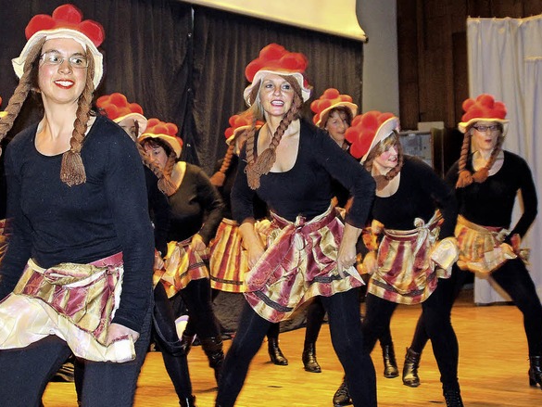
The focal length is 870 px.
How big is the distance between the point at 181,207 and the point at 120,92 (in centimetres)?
201

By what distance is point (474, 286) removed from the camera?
875 cm

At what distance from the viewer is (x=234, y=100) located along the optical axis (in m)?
7.29

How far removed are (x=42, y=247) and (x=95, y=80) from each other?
46 centimetres

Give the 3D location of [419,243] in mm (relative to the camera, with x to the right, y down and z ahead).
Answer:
(709, 190, 4145)

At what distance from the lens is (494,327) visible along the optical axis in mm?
7121

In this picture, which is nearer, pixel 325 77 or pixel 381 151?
pixel 381 151

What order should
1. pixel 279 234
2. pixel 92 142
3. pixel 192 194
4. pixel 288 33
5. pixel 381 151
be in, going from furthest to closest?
pixel 288 33, pixel 192 194, pixel 381 151, pixel 279 234, pixel 92 142

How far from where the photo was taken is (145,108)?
6534 mm

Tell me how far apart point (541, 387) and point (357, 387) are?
1840mm

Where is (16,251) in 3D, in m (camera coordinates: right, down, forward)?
(-0.67, 0.13, 2.29)

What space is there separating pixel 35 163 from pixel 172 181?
2.52 meters

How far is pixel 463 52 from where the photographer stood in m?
9.80

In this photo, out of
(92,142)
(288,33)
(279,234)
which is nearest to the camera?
(92,142)

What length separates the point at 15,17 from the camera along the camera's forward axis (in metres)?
5.63

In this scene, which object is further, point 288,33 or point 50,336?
point 288,33

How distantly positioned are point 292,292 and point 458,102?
7.09 metres

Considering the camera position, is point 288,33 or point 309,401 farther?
point 288,33

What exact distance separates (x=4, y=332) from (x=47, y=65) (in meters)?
0.68

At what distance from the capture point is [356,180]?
10.3 feet

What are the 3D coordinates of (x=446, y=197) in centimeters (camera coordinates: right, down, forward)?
(79, -3, 391)

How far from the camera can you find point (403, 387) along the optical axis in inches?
187

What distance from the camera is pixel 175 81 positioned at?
268 inches
